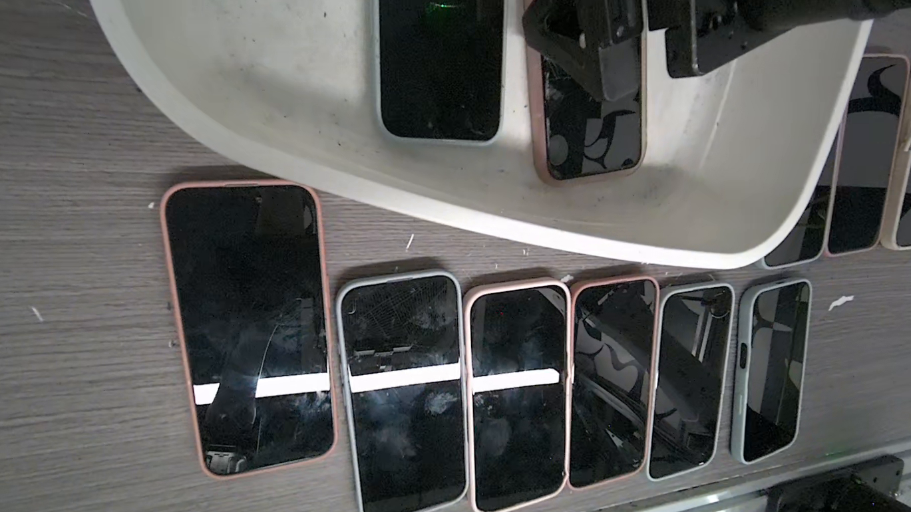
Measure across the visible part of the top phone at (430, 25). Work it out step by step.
Real span ≈ 7.0 cm
Opposite edges: (375, 25), (503, 26)
Span in the image = √((503 - 375)² + (26 - 25)²) = 128 px
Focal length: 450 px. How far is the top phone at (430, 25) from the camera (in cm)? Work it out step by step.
Distance from the camera = focal length × real span / span in the image = 450 × 7.0 / 128 = 24.6 cm
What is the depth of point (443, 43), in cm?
23.8
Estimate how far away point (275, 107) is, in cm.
22.3
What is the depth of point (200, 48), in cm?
20.8
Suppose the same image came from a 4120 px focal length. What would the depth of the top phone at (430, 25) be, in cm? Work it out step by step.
Distance from the camera = focal length × real span / span in the image = 4120 × 7.0 / 128 = 225.3 cm
